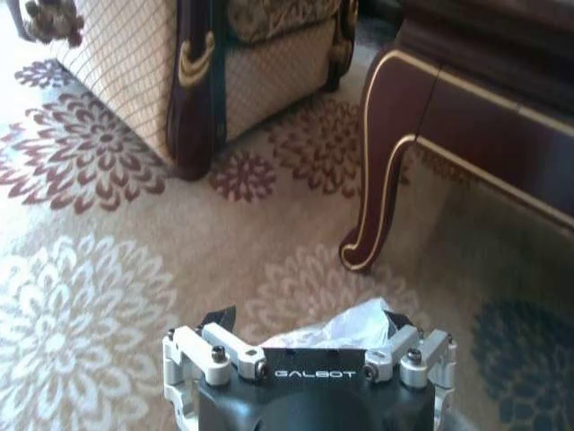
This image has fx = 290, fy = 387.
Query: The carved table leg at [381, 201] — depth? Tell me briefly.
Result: Depth: 0.627 m.
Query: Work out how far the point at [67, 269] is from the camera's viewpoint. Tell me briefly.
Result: Depth: 0.646 m.
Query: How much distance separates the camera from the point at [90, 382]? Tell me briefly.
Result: It's 0.515 m away.
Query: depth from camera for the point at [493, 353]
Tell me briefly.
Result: 0.664 m.
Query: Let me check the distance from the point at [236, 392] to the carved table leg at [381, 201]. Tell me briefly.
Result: Roughly 0.549 m in a straight line.
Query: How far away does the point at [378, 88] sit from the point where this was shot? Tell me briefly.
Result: About 0.550 m.
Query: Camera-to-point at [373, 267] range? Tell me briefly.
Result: I'd say 0.767 m.
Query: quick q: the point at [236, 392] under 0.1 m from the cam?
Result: no
